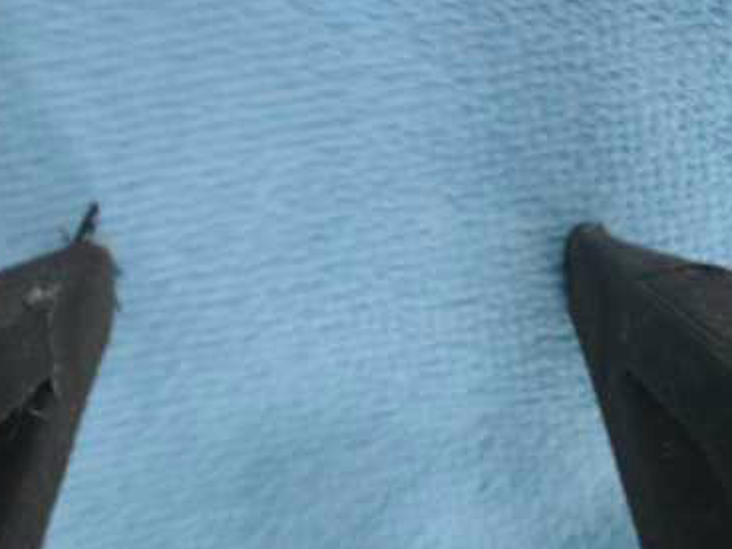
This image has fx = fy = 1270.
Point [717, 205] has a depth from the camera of 14.4 centimetres.
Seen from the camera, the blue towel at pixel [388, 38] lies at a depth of 13.8 centimetres.
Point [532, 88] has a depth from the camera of 14.0 centimetres.
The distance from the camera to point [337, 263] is 14.7 centimetres.
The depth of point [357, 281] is 14.7 centimetres.
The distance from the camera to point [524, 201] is 14.4 centimetres.
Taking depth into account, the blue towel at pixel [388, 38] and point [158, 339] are 4.5 centimetres apart.
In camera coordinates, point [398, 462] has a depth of 15.4 centimetres.
